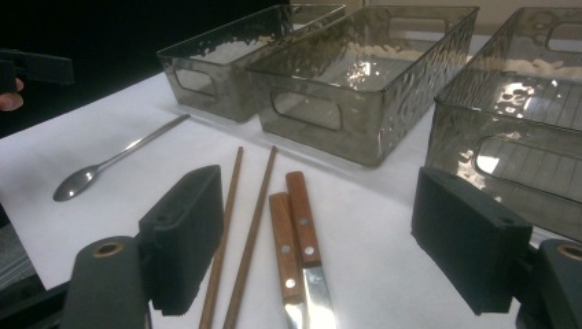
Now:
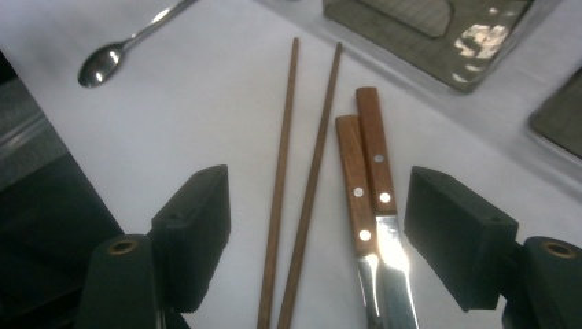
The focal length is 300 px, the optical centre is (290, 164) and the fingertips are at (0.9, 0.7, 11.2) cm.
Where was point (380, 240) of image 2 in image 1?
[307, 288]
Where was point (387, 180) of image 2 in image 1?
[312, 237]
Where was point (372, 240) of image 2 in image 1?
[298, 287]
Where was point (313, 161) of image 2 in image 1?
[250, 232]
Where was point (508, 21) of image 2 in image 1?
[375, 108]
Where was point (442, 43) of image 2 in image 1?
[343, 133]
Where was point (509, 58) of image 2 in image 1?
[404, 141]
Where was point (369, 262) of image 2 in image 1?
[295, 307]
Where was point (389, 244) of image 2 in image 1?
[315, 291]
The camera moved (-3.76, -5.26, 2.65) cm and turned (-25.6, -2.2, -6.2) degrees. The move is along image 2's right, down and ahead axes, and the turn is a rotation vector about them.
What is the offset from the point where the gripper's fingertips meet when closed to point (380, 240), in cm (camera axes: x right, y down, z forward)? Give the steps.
Match in image 1: (307, 288)
Lens distortion: small
With the camera's turn undone = (307, 288) rotated by (25.6, 2.2, 6.2) degrees = (312, 149)
Shift in y = 149 − 240 = -91 px
Pixels from centre = 149 − 164 = -15 px
Depth = (focal length × move down − pixels from centre × move ahead) ÷ shift = (300 × (-5.26) − (-15) × 2.65) ÷ (-91) = (-1578 − (-39.75)) ÷ (-91) = -1538.25 ÷ (-91) = 16.9 cm
Right of the camera = (x − centre x) × depth ÷ focal length = (380 − 290) × 16.9 ÷ 300 = 5.1 cm
Down from the camera = (y − centre y) × depth ÷ focal length = (240 − 164) × 16.9 ÷ 300 = 4.3 cm
Offset = (right, down, depth) − fingertips = (5.1, 4.3, 16.9) − (0.9, 0.7, 11.2) = (4.2, 3.6, 5.7) cm
Between the fingers? no
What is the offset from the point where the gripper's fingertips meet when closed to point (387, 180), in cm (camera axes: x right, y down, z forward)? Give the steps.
Match in image 1: (312, 237)
Lens distortion: small
With the camera's turn undone = (312, 237) rotated by (25.6, 2.2, 6.2) degrees = (323, 104)
Shift in y = 104 − 180 = -76 px
Pixels from centre = 104 − 164 = -60 px
Depth = (focal length × move down − pixels from centre × move ahead) ÷ shift = (300 × (-5.26) − (-60) × 2.65) ÷ (-76) = (-1578 − (-159)) ÷ (-76) = -1419 ÷ (-76) = 18.7 cm
Right of the camera = (x − centre x) × depth ÷ focal length = (387 − 290) × 18.7 ÷ 300 = 6.0 cm
Down from the camera = (y − centre y) × depth ÷ focal length = (180 − 164) × 18.7 ÷ 300 = 1.0 cm
Offset = (right, down, depth) − fingertips = (6.0, 1.0, 18.7) − (0.9, 0.7, 11.2) = (5.1, 0.3, 7.5) cm
Between the fingers? no
